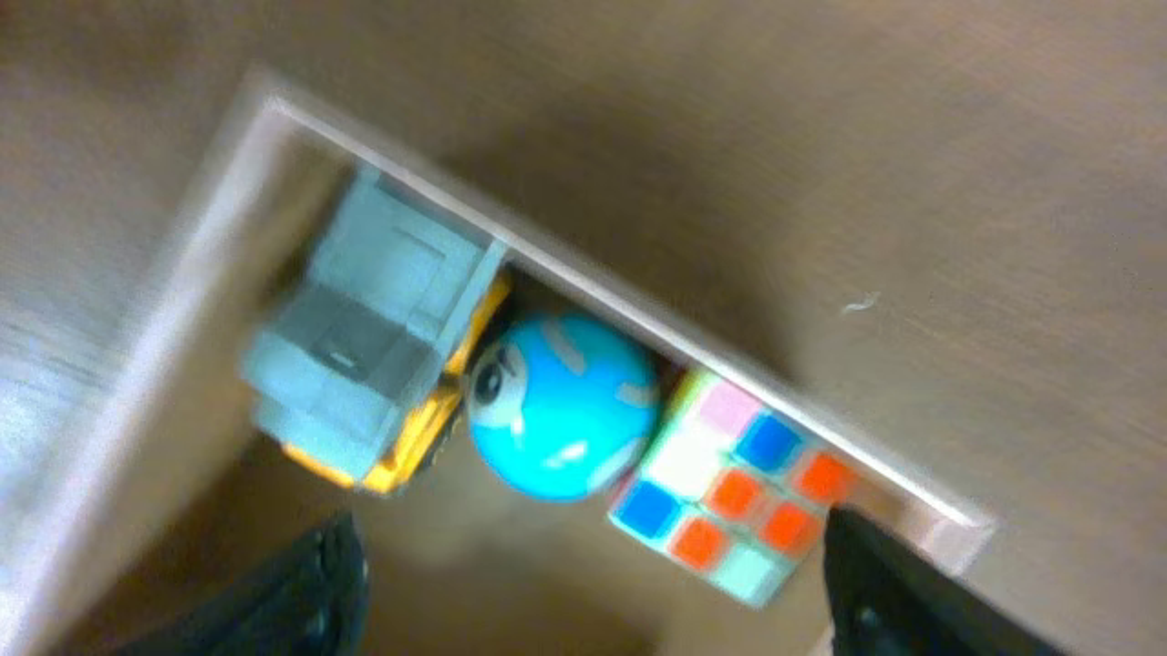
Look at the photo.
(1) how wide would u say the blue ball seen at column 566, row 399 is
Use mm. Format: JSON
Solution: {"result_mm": 56}
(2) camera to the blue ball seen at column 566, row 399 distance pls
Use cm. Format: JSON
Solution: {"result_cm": 17.2}
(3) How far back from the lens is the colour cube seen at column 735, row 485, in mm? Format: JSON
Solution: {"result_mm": 181}
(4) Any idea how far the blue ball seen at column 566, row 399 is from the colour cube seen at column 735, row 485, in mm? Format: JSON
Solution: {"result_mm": 59}
